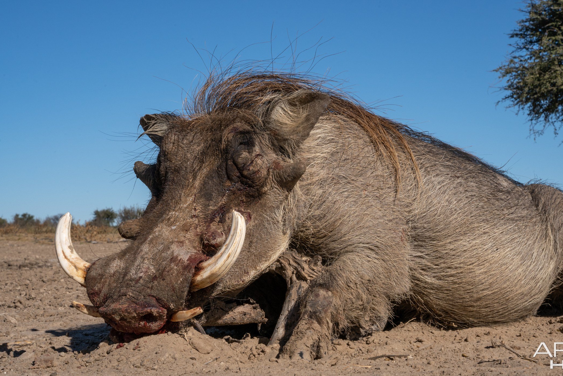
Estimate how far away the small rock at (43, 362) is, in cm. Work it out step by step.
Endpoints: (34, 361), (54, 361)
Physical span ≈ 10.8 cm
Span in the image = 54 - 34 = 20 px
Focal length ≈ 520 px
Depth = focal length · physical span / span in the image = 520 · 10.8 / 20 = 280.8 cm
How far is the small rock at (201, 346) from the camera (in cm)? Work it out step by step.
Endpoints: (192, 338), (210, 351)
Physical span ≈ 12.9 cm
Span in the image = √((210 - 192)² + (351 - 338)²) = 22 px
Depth = focal length · physical span / span in the image = 520 · 12.9 / 22 = 304.9 cm
